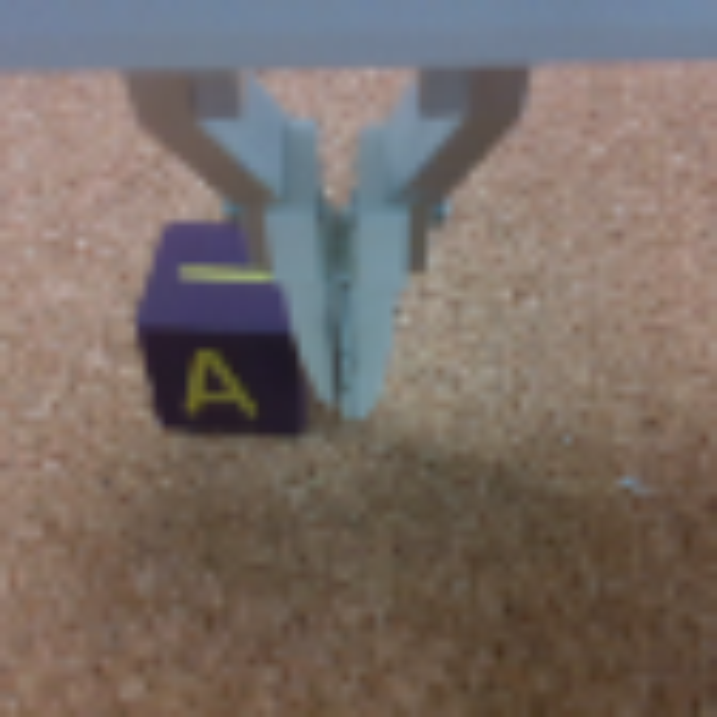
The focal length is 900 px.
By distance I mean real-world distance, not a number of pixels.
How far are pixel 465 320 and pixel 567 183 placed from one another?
0.226ft

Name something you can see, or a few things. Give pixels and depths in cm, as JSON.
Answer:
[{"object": "cork tabletop", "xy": [473, 559], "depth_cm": 19.0}]

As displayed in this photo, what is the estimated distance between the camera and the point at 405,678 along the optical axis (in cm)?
17.3

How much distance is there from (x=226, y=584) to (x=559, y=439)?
83 millimetres

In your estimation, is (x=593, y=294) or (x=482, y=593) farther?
(x=593, y=294)

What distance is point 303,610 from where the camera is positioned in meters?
0.18

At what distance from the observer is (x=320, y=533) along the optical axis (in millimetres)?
193

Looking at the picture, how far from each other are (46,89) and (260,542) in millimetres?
193

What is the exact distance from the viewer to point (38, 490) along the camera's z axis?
7.83 inches

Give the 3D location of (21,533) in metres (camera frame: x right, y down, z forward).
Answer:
(-0.073, 0.037, 0.192)

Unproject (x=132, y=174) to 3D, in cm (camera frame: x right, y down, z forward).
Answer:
(-7.2, -5.7, 27.6)

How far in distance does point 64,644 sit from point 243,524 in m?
0.04

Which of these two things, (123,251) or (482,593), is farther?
(123,251)

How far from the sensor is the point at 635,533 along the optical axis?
0.639 ft

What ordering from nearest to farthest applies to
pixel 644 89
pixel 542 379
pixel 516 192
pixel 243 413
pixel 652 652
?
1. pixel 652 652
2. pixel 243 413
3. pixel 542 379
4. pixel 516 192
5. pixel 644 89

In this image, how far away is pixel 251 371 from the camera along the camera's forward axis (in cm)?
19.0

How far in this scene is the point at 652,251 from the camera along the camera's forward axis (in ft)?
0.84

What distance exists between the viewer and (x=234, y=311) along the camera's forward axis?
0.18 m
